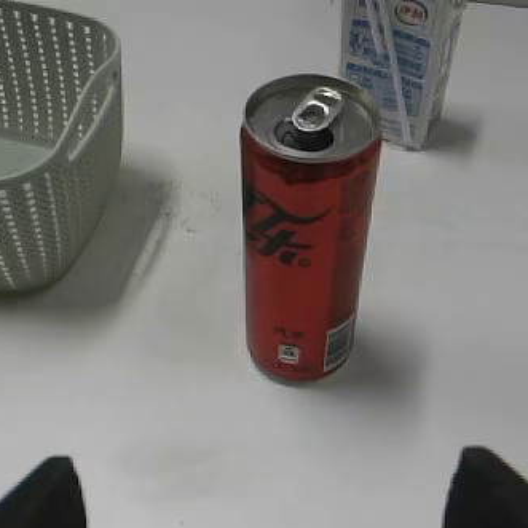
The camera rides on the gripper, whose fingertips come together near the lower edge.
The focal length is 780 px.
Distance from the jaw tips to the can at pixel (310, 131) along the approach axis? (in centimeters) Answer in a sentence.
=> Ignoring sideways offset, the can at pixel (310, 131) is ahead of the fingertips along the gripper's axis by 20 cm.
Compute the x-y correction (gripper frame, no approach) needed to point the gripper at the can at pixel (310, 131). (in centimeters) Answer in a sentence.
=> To center the can at pixel (310, 131) on the tool axis, the gripper moves 2 cm to the right and 3 cm up.
